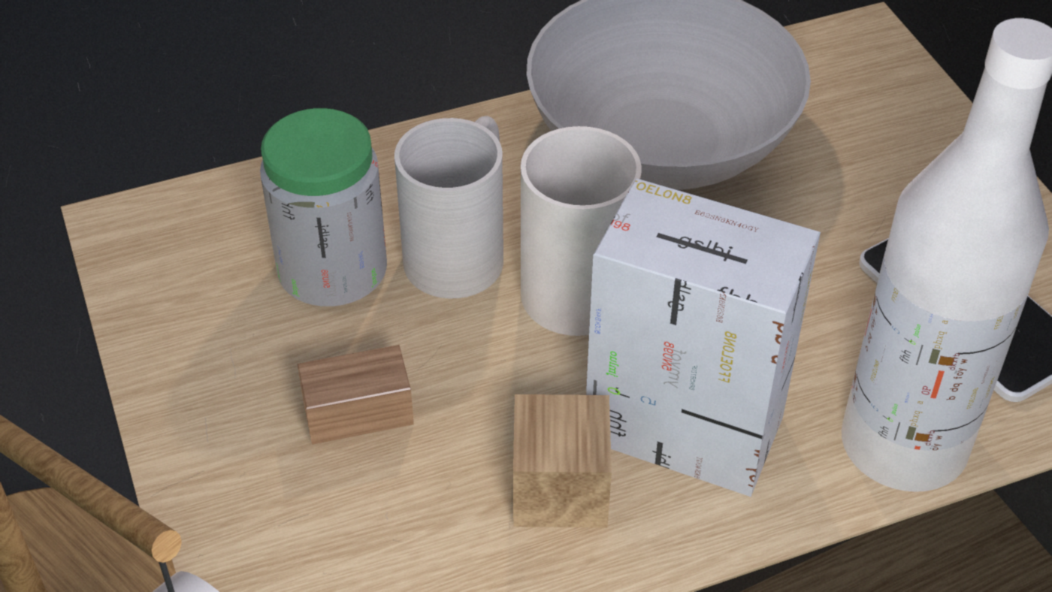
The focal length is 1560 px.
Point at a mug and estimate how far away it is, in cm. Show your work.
Location: (451, 218)
Edges: (446, 118), (453, 297)
Span in the image = √((453 − 446)² + (297 − 118)²) = 179 px
Real span ≈ 11.5 cm
Distance = focal length × real span / span in the image = 1560 × 11.5 / 179 = 100.2 cm
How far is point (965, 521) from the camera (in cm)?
167.7
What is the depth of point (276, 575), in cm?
86.5
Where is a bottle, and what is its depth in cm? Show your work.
Location: (954, 280)
Edges: (891, 228), (1033, 278)
Span in the image = √((1033 − 891)² + (278 − 228)²) = 151 px
Real span ≈ 7.4 cm
Distance = focal length × real span / span in the image = 1560 × 7.4 / 151 = 76.5 cm
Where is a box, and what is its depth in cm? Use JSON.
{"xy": [696, 331], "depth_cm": 81.9}
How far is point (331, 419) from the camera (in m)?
0.912
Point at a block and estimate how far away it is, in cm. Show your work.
Location: (356, 394)
Edges: (304, 404), (409, 383)
Span in the image = √((409 − 304)² + (404 − 383)²) = 107 px
Real span ≈ 6.2 cm
Distance = focal length × real span / span in the image = 1560 × 6.2 / 107 = 90.4 cm
